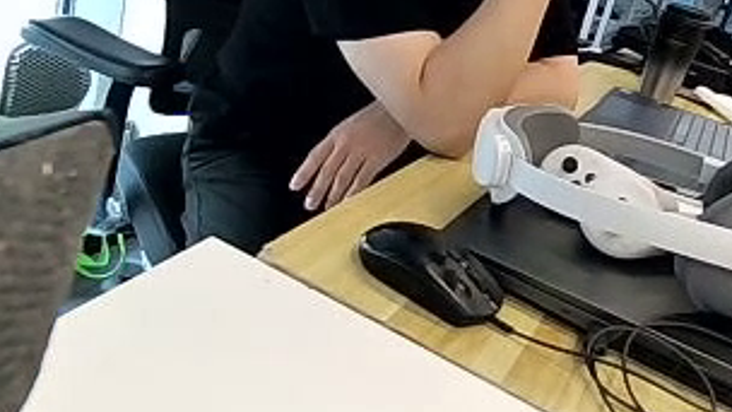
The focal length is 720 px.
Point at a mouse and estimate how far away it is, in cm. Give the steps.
Location: (432, 273)
Edges: (369, 230), (497, 311)
Apparent span = sqrt((497 - 369)**2 + (311 - 230)**2) = 151 px
Real span ~ 10.4 cm
Depth = focal length * real span / apparent span = 720 * 10.4 / 151 = 49.6 cm
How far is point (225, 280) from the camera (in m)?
0.434
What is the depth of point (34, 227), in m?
0.078
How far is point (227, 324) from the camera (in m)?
0.401
